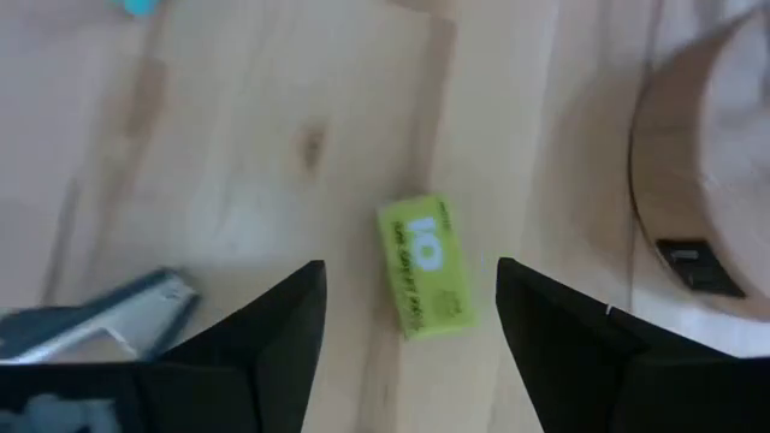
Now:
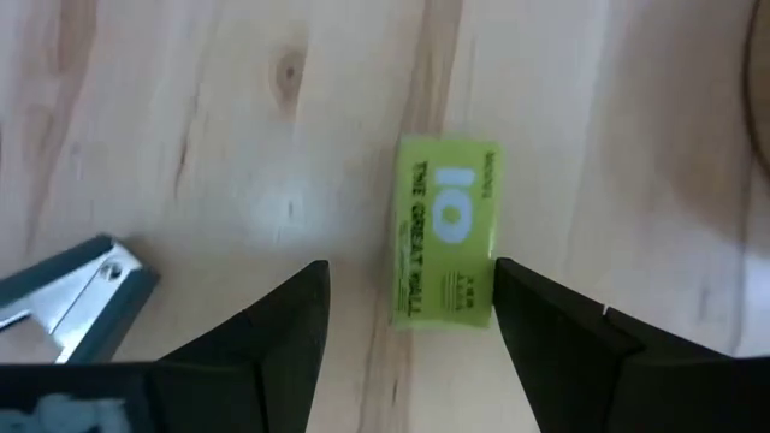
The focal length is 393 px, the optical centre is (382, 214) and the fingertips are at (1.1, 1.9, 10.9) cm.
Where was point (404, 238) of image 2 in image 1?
[398, 277]
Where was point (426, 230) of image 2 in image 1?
[412, 264]
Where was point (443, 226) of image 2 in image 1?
[423, 260]
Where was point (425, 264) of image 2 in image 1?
[418, 289]
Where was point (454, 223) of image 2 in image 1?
[430, 256]
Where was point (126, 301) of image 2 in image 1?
[178, 318]
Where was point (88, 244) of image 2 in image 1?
[149, 274]
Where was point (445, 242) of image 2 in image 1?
[427, 270]
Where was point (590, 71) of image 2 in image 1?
[530, 155]
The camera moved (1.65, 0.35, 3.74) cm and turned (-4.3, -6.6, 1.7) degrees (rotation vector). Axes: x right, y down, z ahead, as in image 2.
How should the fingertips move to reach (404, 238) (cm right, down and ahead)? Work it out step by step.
Match in image 1: (398, 277)
Lens distortion: small
Corrected for the turn = (398, 277) rotated by (4.3, 6.6, -1.7) degrees = (445, 246)
Parallax in x = 445 - 404 = 41 px
Pixels from centre = 445 - 382 = 63 px
Depth = (focal length × move right - pixels from centre × move ahead) / parallax = (393 × 1.65 - 63 × 3.74) / 41 = (648.45 - 235.62) / 41 = 412.83 / 41 = 10.1 cm
Right of the camera = (x - centre x) × depth / focal length = (404 - 382) × 10.1 / 393 = 0.6 cm
Down from the camera = (y - centre y) × depth / focal length = (238 - 214) × 10.1 / 393 = 0.6 cm
Offset = (right, down, depth) - fingertips = (0.6, 0.6, 10.1) - (1.1, 1.9, 10.9) = (-0.5, -1.3, -0.8) cm
Between the fingers? maybe
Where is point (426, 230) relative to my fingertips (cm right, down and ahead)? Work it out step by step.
Match in image 1: (412, 264)
Lens distortion: small
Corrected for the turn = (412, 264) rotated by (4.3, 6.6, -1.7) degrees = (459, 233)
Parallax in x = 459 - 426 = 33 px
Pixels from centre = 459 - 382 = 77 px
Depth = (focal length × move right - pixels from centre × move ahead) / parallax = (393 × 1.65 - 77 × 3.74) / 33 = (648.45 - 287.98) / 33 = 360.47 / 33 = 10.9 cm
Right of the camera = (x - centre x) × depth / focal length = (426 - 382) × 10.9 / 393 = 1.2 cm
Down from the camera = (y - centre y) × depth / focal length = (230 - 214) × 10.9 / 393 = 0.4 cm
Offset = (right, down, depth) - fingertips = (1.2, 0.4, 10.9) - (1.1, 1.9, 10.9) = (0.1, -1.5, 0.0) cm
Between the fingers? maybe
